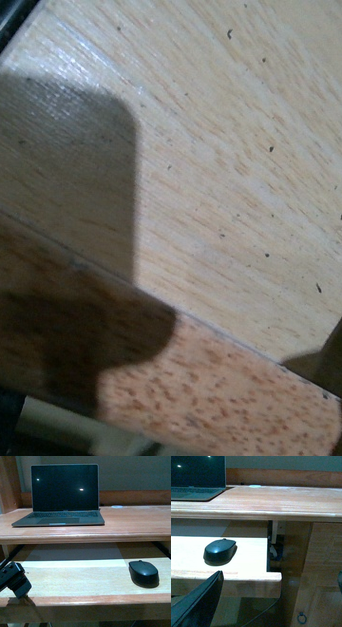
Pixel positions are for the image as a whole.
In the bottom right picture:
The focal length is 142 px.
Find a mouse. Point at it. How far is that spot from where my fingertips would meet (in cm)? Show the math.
Where the fingertips would meet: pixel (277, 575), depth ≈ 10.0 cm
Mouse: pixel (220, 550), depth ≈ 29.5 cm
Forward = object depth - fingertip depth = 29.5 - 10.0 = 19.5 cm
Right of the fingertips ≈ -10.3 cm
Down from the fingertips ≈ -0.7 cm
Total distance = sqrt(forward^2 + right^2 + down^2) = sqrt(19.5^2 + (-10.3)^2 + (-0.7)^2) = 22.1 cm
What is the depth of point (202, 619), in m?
0.076
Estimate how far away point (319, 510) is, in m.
0.390
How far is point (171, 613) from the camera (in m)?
0.062
